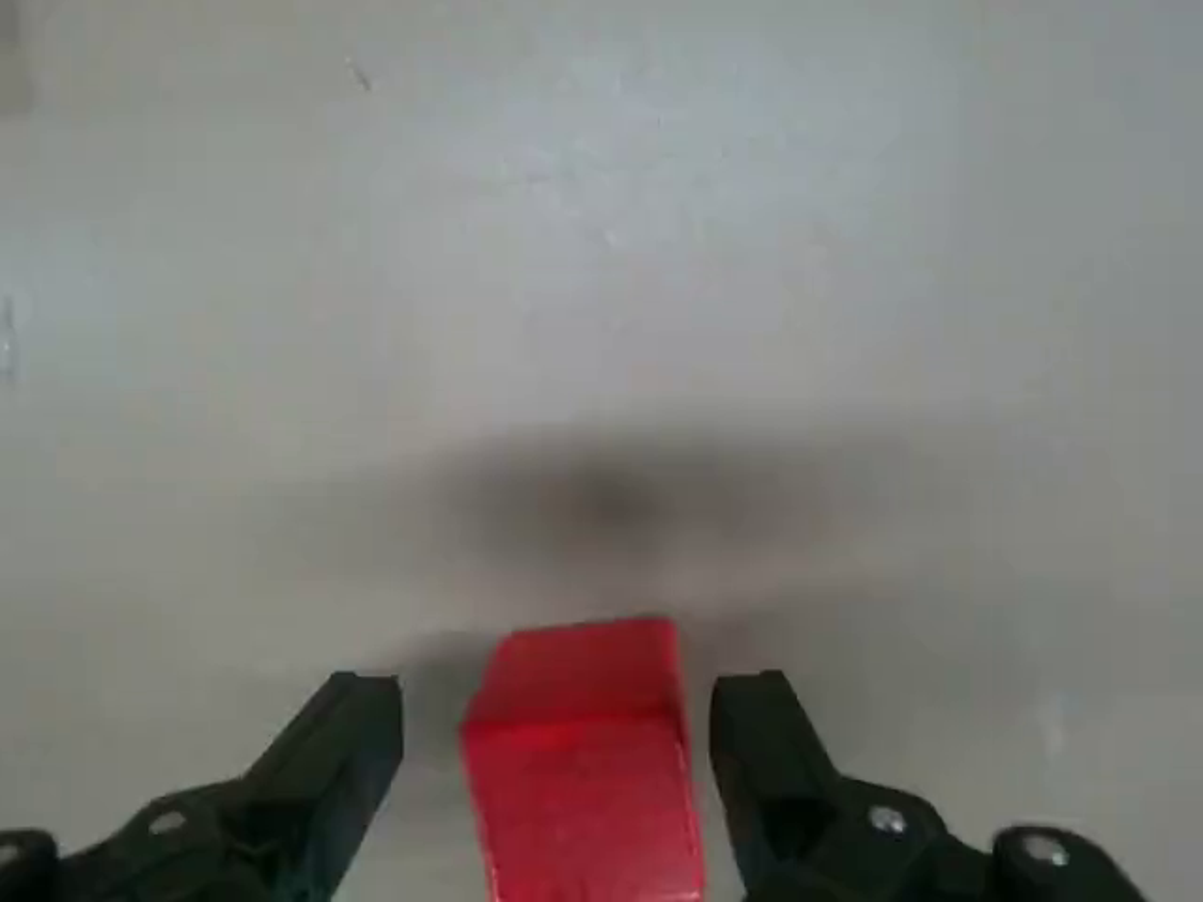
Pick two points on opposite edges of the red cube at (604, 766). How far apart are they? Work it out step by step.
Physical span ≈ 4.5 cm
Edges: (471, 782), (689, 756)
Apparent span = √((689 − 471)² + (782 − 756)²) = 220 px
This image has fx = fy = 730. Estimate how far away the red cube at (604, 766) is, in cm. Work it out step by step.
Distance from the camera = focal length × physical span / apparent span = 730 × 4.5 / 220 = 14.9 cm
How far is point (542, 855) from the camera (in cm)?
15.0
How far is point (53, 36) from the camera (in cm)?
18.3
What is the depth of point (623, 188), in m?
0.181
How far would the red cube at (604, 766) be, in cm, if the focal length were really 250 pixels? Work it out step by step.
Distance from the camera = focal length × physical span / apparent span = 250 × 4.5 / 220 = 5.1 cm
